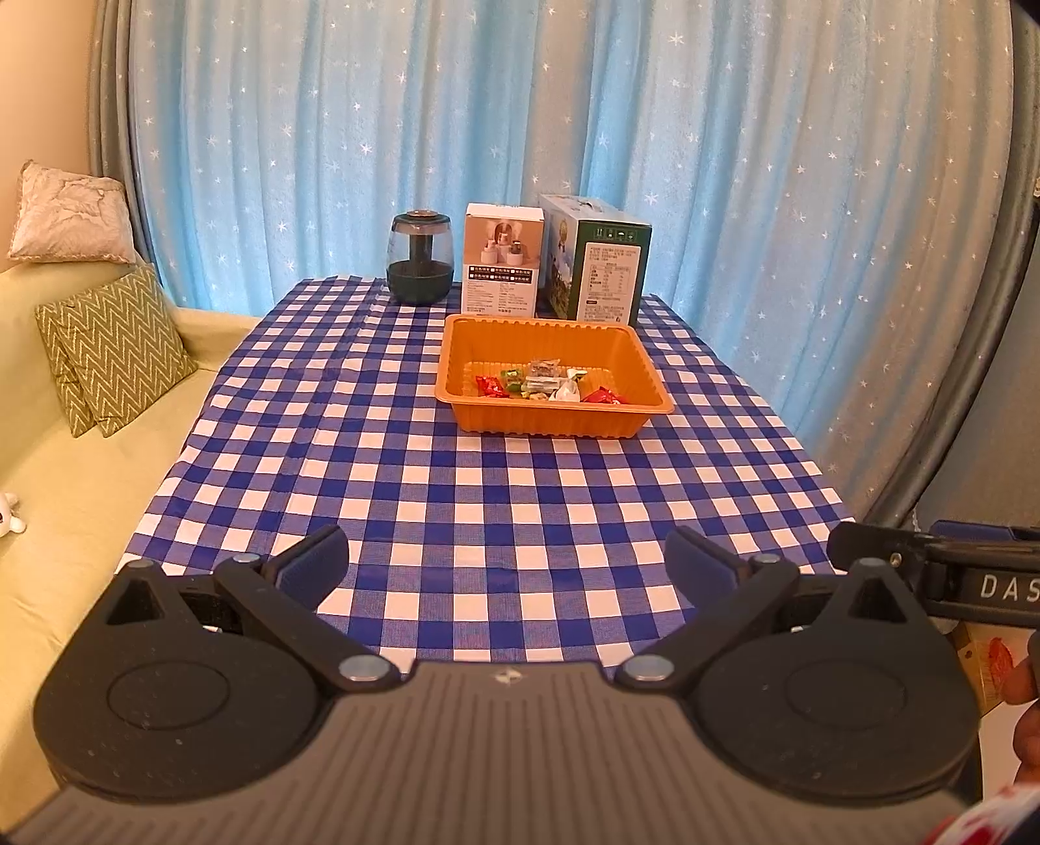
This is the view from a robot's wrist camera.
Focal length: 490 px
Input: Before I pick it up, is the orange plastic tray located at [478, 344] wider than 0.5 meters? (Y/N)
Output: N.
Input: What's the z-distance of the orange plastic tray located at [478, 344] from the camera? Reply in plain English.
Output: Measured from the camera, the orange plastic tray located at [478, 344] is 694 millimeters away.
